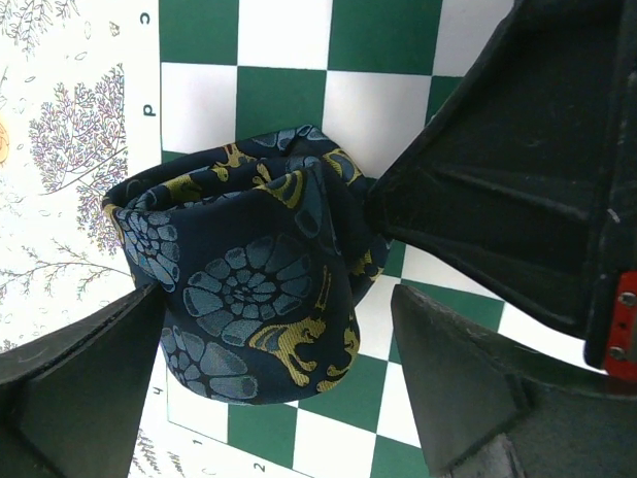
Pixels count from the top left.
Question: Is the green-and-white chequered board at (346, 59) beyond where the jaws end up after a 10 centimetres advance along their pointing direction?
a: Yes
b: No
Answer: b: No

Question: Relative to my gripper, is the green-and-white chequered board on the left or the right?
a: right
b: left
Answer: a: right

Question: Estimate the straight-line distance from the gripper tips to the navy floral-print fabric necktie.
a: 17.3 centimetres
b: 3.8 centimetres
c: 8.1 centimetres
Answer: b: 3.8 centimetres

